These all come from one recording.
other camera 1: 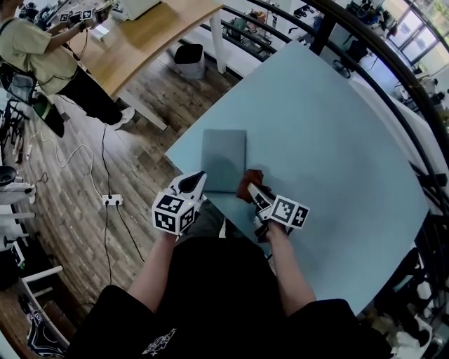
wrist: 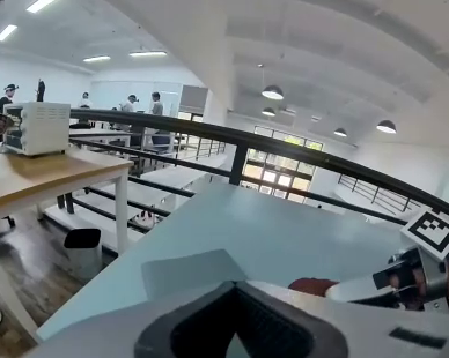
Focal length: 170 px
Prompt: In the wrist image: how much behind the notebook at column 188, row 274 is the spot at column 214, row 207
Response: by 12.0 inches

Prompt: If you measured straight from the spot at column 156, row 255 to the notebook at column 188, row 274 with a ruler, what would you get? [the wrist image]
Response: Best guess: 3.0 inches.

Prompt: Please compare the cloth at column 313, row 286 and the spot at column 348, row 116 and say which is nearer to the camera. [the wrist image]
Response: The cloth at column 313, row 286.

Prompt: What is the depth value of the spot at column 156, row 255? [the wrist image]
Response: Roughly 11.1 inches from the viewpoint.

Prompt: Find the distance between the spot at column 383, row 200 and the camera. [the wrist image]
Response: Close to 179.9 inches.

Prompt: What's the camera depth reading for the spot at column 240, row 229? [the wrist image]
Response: It's roughly 17.4 inches from the lens.

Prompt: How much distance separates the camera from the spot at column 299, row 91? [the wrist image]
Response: I'd say 218.8 inches.

